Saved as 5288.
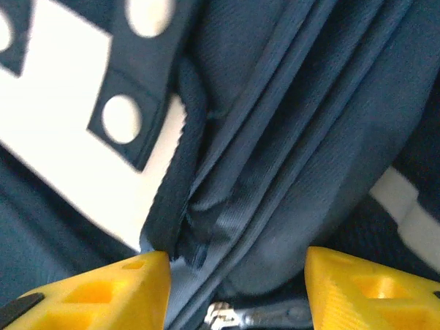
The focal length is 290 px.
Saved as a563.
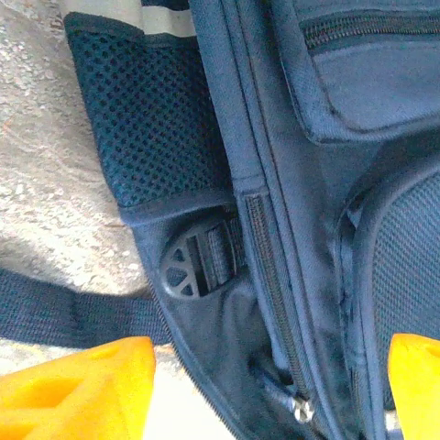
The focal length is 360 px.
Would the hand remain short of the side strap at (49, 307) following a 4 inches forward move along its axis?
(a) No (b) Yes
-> a
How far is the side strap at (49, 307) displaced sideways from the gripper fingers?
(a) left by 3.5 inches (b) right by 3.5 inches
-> a
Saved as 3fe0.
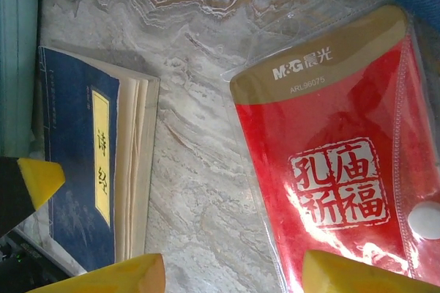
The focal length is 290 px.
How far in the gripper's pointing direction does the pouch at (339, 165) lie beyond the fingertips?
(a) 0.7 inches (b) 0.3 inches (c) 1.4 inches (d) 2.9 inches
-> c
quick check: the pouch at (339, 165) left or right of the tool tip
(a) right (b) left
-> a
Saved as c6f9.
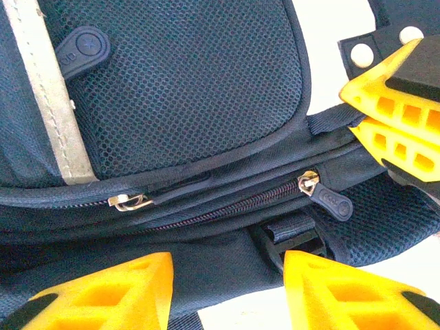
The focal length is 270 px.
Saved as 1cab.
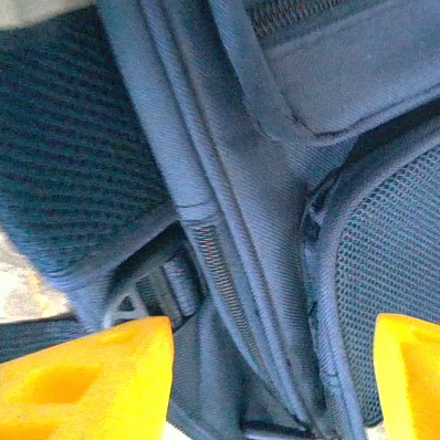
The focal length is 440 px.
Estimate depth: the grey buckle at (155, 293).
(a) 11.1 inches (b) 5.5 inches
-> b
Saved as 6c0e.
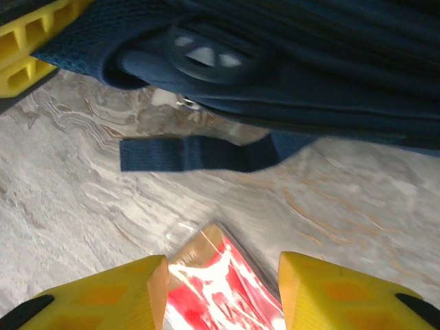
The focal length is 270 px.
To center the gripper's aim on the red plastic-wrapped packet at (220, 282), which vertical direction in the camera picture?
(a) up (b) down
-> b
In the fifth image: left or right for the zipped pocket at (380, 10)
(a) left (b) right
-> b
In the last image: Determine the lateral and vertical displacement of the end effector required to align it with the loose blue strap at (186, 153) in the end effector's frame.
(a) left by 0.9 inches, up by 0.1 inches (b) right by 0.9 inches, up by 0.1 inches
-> a
